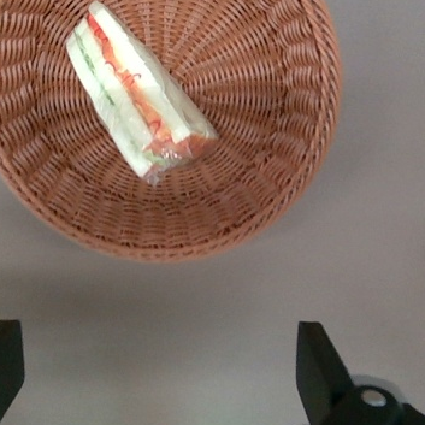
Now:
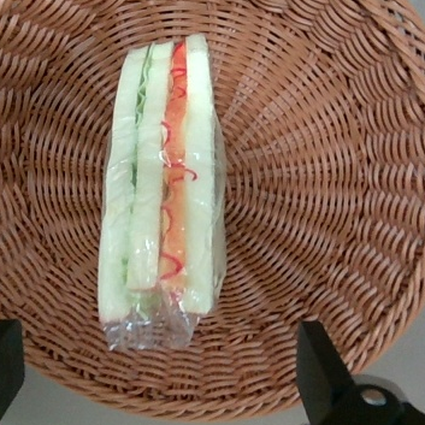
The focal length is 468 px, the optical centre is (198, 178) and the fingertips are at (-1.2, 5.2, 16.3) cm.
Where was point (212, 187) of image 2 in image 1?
[151, 74]
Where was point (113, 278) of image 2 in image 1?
[132, 152]
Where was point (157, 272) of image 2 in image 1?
[151, 133]
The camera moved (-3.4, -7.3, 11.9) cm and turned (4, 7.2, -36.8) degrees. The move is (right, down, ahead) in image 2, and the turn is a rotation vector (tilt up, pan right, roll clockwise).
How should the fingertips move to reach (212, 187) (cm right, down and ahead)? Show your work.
In image 1: (151, 74)
Lens distortion: small
Corrected for the turn = (151, 74) rotated by (-4, -7.2, 36.8) degrees = (158, 79)
Disparity in y = 79 - 187 = -108 px
Pixels from centre = 79 - 178 = -99 px
Depth = (focal length * move down - pixels from centre * move ahead) / disparity = (468 * (-7.3) - (-99) * 11.9) / (-108) = (-3416.4 - (-1178.1)) / (-108) = -2238.3 / (-108) = 20.7 cm
Right of the camera = (x - centre x) * depth / focal length = (212 - 198) * 20.7 / 468 = 0.6 cm
Down from the camera = (y - centre y) * depth / focal length = (187 - 178) * 20.7 / 468 = 0.4 cm
From the fingertips = (right, down, depth) - fingertips = (0.6, 0.4, 20.7) - (-1.2, 5.2, 16.3) = (1.8, -4.8, 4.4) cm
Is that point where the fingertips would close? no
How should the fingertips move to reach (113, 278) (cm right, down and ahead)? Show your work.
In image 1: (132, 152)
Lens distortion: small
Corrected for the turn = (132, 152) rotated by (-4, -7.2, 36.8) degrees = (94, 129)
Disparity in y = 129 - 278 = -149 px
Pixels from centre = 129 - 178 = -49 px
Depth = (focal length * move down - pixels from centre * move ahead) / disparity = (468 * (-7.3) - (-49) * 11.9) / (-149) = (-3416.4 - (-583.1)) / (-149) = -2833.3 / (-149) = 19.0 cm
Right of the camera = (x - centre x) * depth / focal length = (113 - 198) * 19.0 / 468 = -3.5 cm
Down from the camera = (y - centre y) * depth / focal length = (278 - 178) * 19.0 / 468 = 4.1 cm
From the fingertips = (right, down, depth) - fingertips = (-3.5, 4.1, 19.0) - (-1.2, 5.2, 16.3) = (-2.3, -1.1, 2.7) cm
Is that point where the fingertips would close? no
